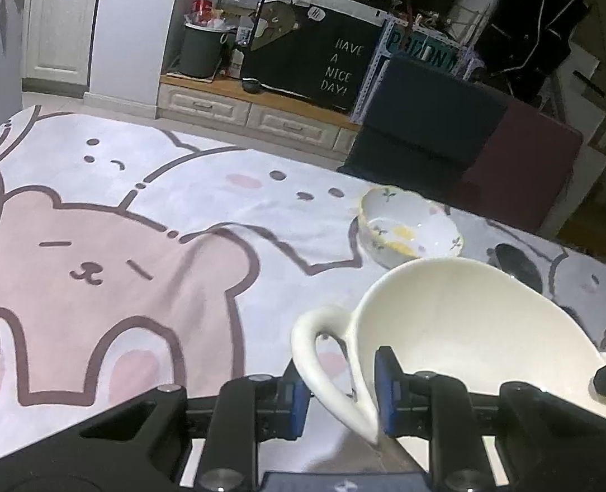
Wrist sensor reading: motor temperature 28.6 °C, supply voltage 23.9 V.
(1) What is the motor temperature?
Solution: The motor temperature is 28.6 °C.
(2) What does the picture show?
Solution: A black gripper is at the handle of a large cream bowl or cup, above a table covered with a cartoon bear cloth.
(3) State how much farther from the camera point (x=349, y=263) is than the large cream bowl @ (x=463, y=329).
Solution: approximately 29.5 cm
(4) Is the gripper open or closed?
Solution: Partly open, around the handle.
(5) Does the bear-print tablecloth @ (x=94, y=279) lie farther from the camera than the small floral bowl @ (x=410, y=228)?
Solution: nope
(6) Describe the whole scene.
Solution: A black gripper with dark blue fingertips is at the handle of a cream vessel over a cloth printed with cartoon bears. A small white bowl with yellow and green decoration sits behind it. In the background are dark chairs, pale cabinets and a black board with white writing.
